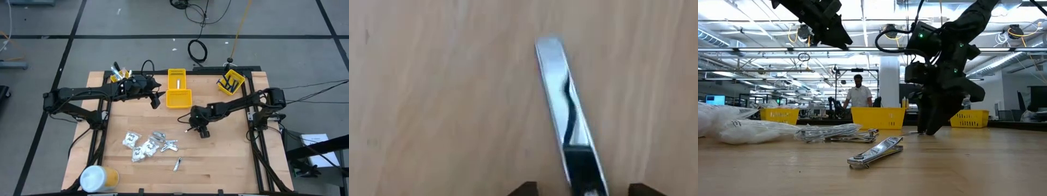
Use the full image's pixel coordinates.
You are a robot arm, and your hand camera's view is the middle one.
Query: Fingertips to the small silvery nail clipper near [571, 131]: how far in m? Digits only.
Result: 0.025
